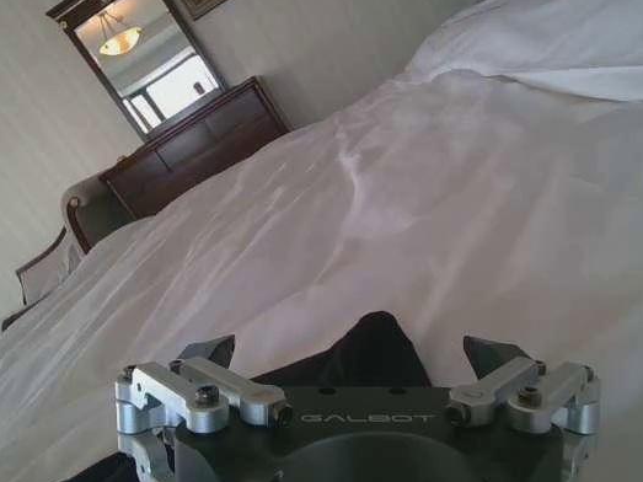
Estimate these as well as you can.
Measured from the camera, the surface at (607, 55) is 40 centimetres away.
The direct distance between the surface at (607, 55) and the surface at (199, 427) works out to 44 centimetres.
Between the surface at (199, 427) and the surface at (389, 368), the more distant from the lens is the surface at (389, 368).
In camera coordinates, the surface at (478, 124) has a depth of 49 centimetres.
